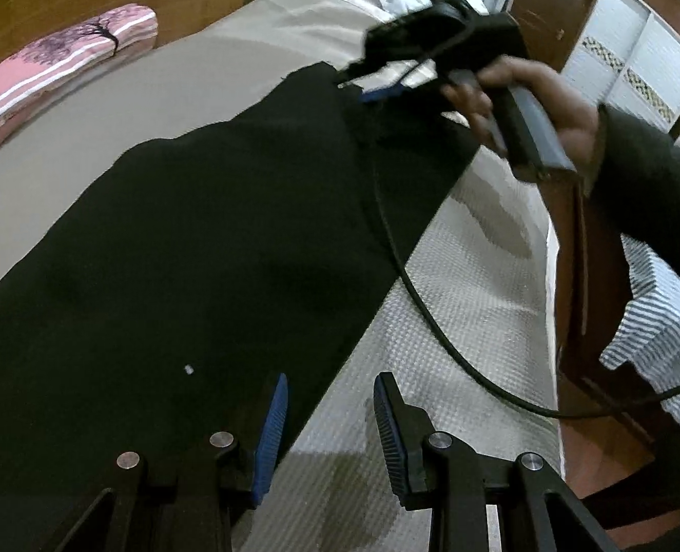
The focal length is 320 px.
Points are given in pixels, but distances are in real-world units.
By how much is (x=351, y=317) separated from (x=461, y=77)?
0.653 ft

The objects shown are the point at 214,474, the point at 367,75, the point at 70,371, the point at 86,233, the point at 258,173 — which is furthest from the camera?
the point at 367,75

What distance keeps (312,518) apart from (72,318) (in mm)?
162

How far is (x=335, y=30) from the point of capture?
58.0cm

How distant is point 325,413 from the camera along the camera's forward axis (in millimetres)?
138

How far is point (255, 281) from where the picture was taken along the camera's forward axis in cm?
16.5

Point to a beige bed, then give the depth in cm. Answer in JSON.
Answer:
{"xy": [204, 69], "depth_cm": 31.7}

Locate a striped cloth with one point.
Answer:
(661, 320)

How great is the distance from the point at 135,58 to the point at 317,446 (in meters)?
0.568

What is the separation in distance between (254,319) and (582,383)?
45.10 inches

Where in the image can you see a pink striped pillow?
(19, 79)

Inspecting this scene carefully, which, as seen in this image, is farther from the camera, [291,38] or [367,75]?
[291,38]

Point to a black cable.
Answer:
(426, 312)

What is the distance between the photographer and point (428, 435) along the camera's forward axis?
0.077 m

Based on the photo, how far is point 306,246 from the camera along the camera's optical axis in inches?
7.28

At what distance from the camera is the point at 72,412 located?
10.2 cm

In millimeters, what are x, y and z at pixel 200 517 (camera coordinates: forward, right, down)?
(44, -27, 47)

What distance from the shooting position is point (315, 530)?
0.106 metres

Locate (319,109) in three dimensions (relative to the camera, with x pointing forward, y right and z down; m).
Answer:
(0.272, -0.018, -0.159)

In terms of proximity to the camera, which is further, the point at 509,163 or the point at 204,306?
the point at 509,163

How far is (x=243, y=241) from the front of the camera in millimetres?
178
